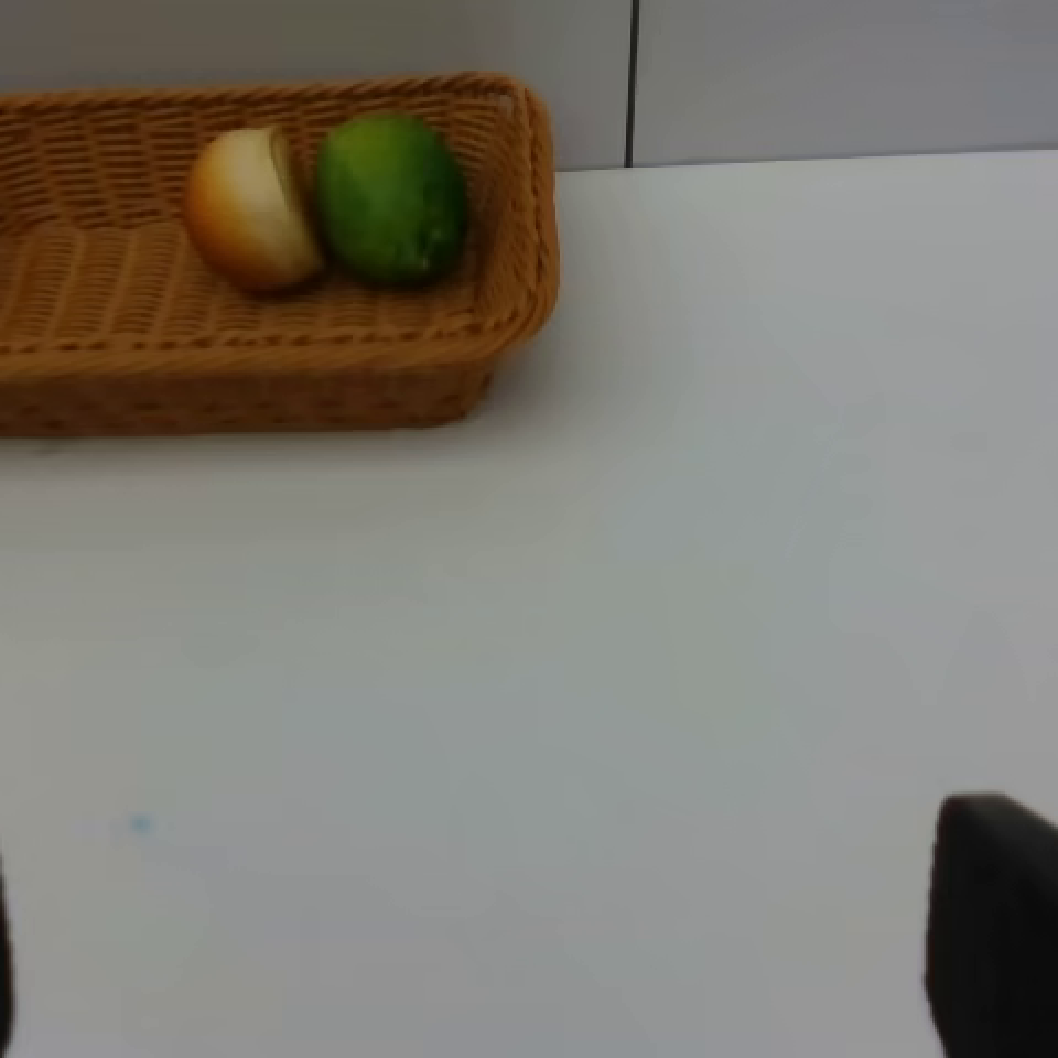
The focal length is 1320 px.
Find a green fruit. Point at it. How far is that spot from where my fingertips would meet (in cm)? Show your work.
Where the fingertips would meet: at (471, 877), depth ~ 12.0 cm
Green fruit: at (391, 186), depth ~ 52.2 cm
Ahead = object depth - fingertip depth = 52.2 - 12.0 = 40.2 cm
Right of the fingertips ~ -1.6 cm
Down from the fingertips ~ -16.8 cm
Straight-line distance = sqrt(ahead**2 + right**2 + down**2) = sqrt(40.2**2 + (-1.6)**2 + (-16.8)**2) = 43.6 cm
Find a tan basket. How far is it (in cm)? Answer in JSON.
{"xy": [14, 281], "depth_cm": 58.5}
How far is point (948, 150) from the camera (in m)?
0.617
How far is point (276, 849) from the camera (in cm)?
39.1
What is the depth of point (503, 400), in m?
0.521
